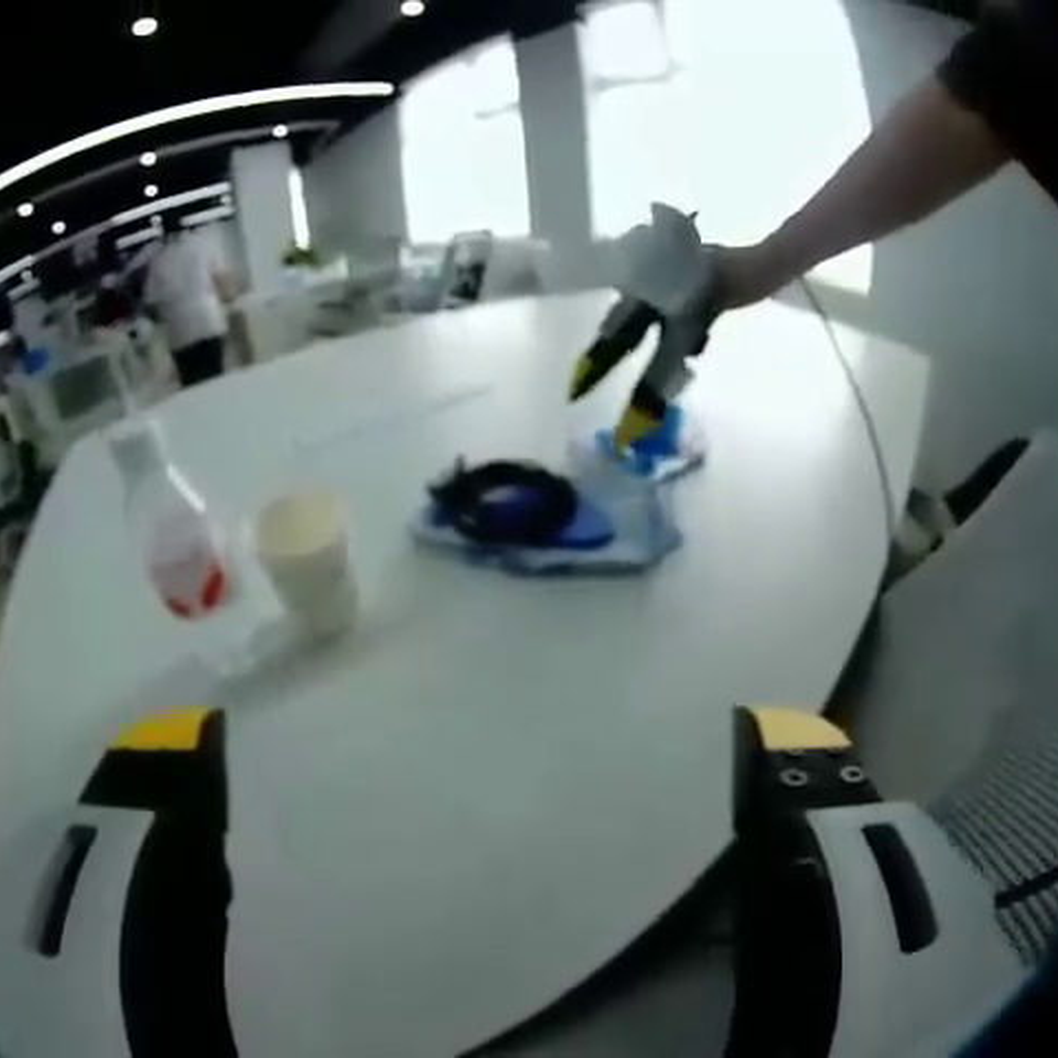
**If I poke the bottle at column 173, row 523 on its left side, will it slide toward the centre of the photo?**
Yes

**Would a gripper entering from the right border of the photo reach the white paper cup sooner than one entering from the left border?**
No

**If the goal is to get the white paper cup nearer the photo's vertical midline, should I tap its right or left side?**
Left

